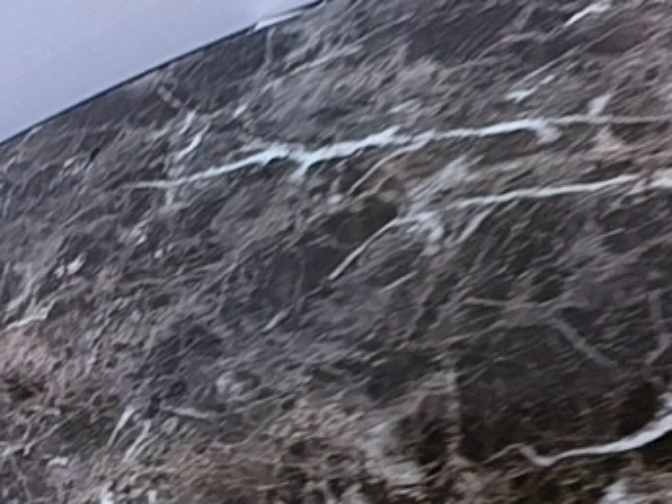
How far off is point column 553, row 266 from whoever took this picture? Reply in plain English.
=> The photo places point column 553, row 266 at a depth of 265 millimetres.
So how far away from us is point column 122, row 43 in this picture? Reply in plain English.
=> Point column 122, row 43 lies at roughly 510 millimetres from the camera.
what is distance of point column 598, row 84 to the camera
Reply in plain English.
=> The z-distance from the camera to point column 598, row 84 is 303 millimetres.
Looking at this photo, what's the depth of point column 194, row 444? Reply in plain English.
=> The camera is separated from point column 194, row 444 by 300 millimetres.
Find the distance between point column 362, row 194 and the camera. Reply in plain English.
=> The scene depth at point column 362, row 194 is 333 millimetres.
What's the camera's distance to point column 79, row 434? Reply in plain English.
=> The depth of point column 79, row 434 is 335 millimetres.
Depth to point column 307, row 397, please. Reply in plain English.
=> The distance between the camera and point column 307, row 397 comes out to 286 millimetres.
